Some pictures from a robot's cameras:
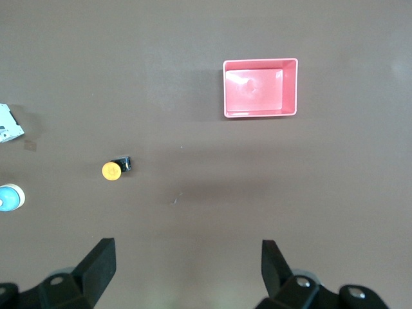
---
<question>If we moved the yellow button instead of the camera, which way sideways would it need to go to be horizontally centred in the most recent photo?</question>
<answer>Right.</answer>
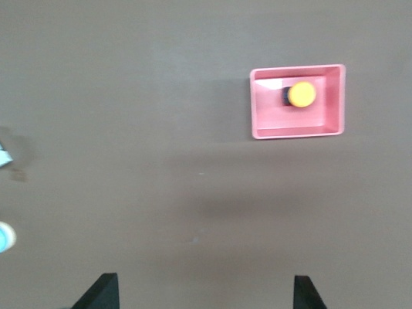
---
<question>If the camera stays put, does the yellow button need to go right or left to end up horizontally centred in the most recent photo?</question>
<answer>Left.</answer>
